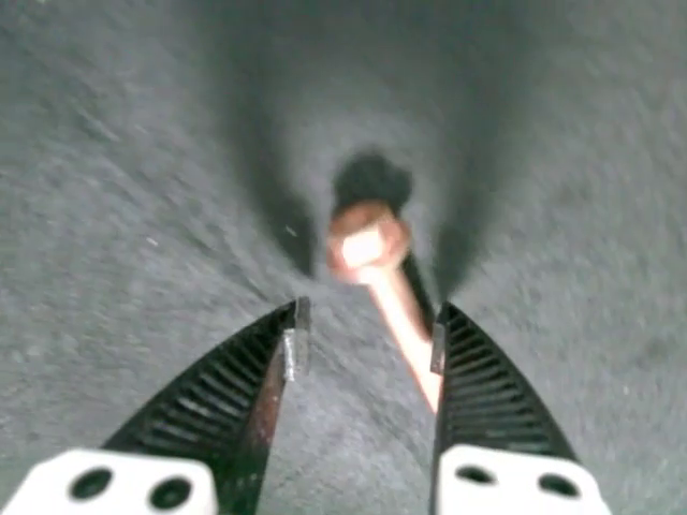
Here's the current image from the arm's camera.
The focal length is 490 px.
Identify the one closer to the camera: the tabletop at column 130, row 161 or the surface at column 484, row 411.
The surface at column 484, row 411
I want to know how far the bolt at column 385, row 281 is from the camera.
Roughly 4.6in
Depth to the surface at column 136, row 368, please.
Roughly 5.6in
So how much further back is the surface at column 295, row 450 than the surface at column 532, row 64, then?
Roughly 2.4in
